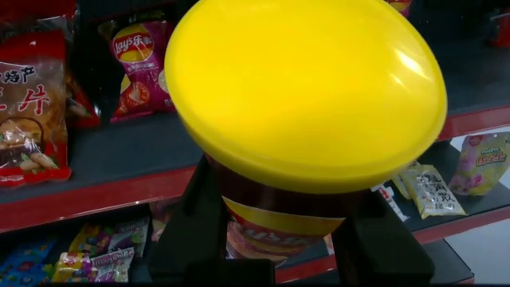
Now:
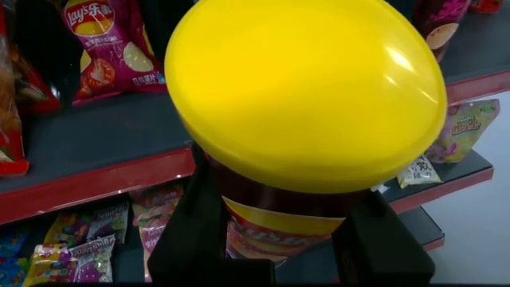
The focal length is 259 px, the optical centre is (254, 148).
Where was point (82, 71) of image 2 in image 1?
[121, 92]
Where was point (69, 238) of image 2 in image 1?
[92, 248]
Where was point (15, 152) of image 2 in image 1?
[61, 160]
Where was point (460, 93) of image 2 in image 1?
[480, 122]
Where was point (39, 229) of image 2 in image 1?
[65, 238]
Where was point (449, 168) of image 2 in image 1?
[475, 201]
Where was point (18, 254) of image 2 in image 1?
[45, 260]
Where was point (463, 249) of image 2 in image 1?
out of view
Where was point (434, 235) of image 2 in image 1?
[463, 274]
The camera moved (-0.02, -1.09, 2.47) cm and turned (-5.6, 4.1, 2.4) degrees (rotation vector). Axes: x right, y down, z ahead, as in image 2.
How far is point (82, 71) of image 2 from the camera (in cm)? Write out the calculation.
Match in image 1: (121, 92)
Lens distortion: small
Without the rotation = (121, 92) rotated by (5.6, -4.1, -2.4) degrees = (90, 68)
Parallax in x = 90 - 82 = 8 px, too small to triangulate
Depth ≈ 42.9 cm
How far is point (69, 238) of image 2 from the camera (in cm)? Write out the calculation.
Match in image 1: (92, 248)
Lens distortion: small
Without the rotation = (92, 248) rotated by (5.6, -4.1, -2.4) degrees = (75, 231)
Parallax in y = 231 - 238 = -7 px, too small to triangulate
Depth ≈ 70.0 cm
